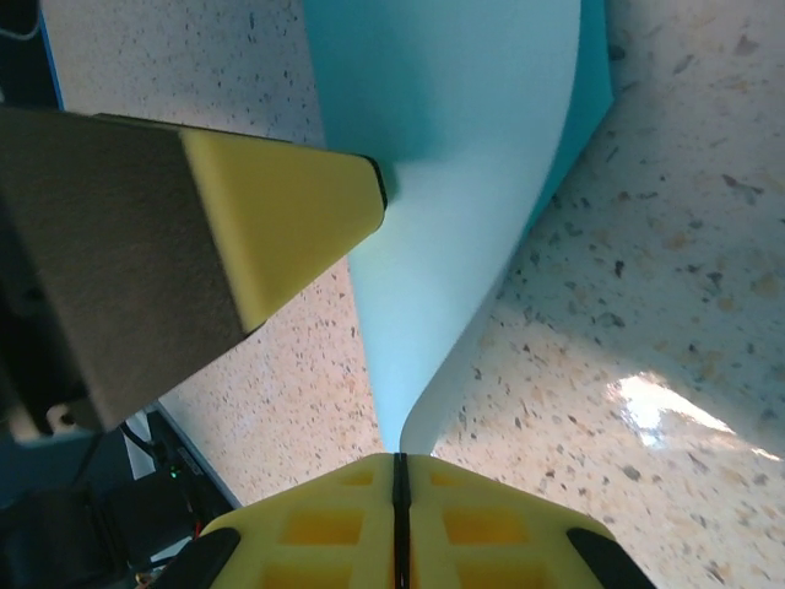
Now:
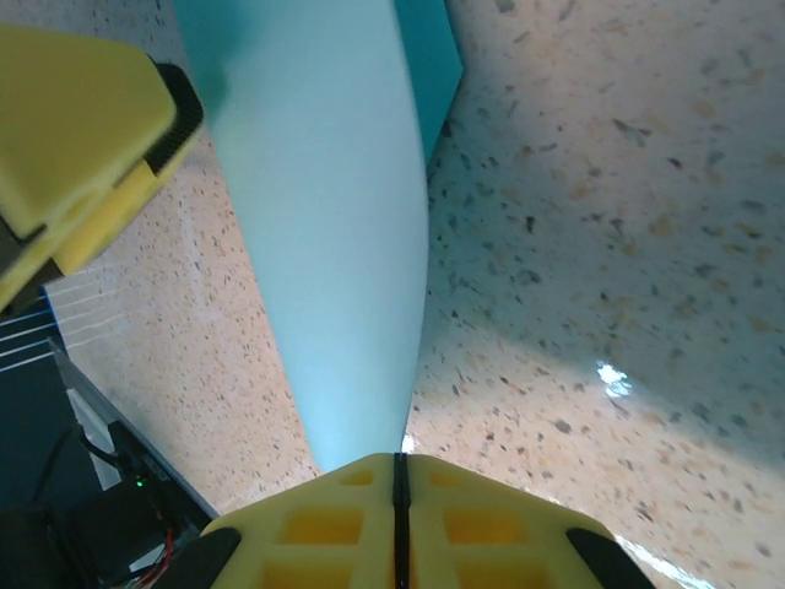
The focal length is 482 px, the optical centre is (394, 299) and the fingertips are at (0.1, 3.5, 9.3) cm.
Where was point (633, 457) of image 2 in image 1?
[708, 514]
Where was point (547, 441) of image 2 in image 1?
[613, 485]
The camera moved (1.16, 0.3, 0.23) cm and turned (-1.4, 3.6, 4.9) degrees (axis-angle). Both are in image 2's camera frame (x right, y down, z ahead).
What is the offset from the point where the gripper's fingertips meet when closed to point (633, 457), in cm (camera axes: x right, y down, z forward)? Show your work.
In image 1: (708, 514)
Lens distortion: small
Corrected for the turn = (708, 514) rotated by (1.4, -3.6, -4.9) degrees = (679, 467)
Parallax in x = 679 - 633 = 46 px
Pixels from centre = 679 - 394 = 285 px
Depth = (focal length × move right - pixels from centre × move ahead) / parallax = (482 × 1.16 - 285 × 0.23) / 46 = (559.12 - 65.55) / 46 = 493.57 / 46 = 10.7 cm
Right of the camera = (x - centre x) × depth / focal length = (633 - 394) × 10.7 / 482 = 5.3 cm
Down from the camera = (y - centre y) × depth / focal length = (457 - 299) × 10.7 / 482 = 3.5 cm
Offset = (right, down, depth) - fingertips = (5.3, 3.5, 10.7) - (0.1, 3.5, 9.3) = (5.2, 0.0, 1.4) cm
Would the fingertips close on that exact spot? no
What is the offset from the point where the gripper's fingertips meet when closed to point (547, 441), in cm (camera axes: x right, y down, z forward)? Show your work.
In image 1: (613, 485)
Lens distortion: small
Corrected for the turn = (613, 485) rotated by (1.4, -3.6, -4.9) degrees = (590, 449)
Parallax in x = 590 - 547 = 43 px
Pixels from centre = 590 - 394 = 196 px
Depth = (focal length × move right - pixels from centre × move ahead) / parallax = (482 × 1.16 - 196 × 0.23) / 43 = (559.12 - 45.08) / 43 = 514.04 / 43 = 12.0 cm
Right of the camera = (x - centre x) × depth / focal length = (547 - 394) × 12.0 / 482 = 3.8 cm
Down from the camera = (y - centre y) × depth / focal length = (441 - 299) × 12.0 / 482 = 3.5 cm
Offset = (right, down, depth) - fingertips = (3.8, 3.5, 12.0) - (0.1, 3.5, 9.3) = (3.7, 0.0, 2.7) cm
Would the fingertips close on that exact spot? no
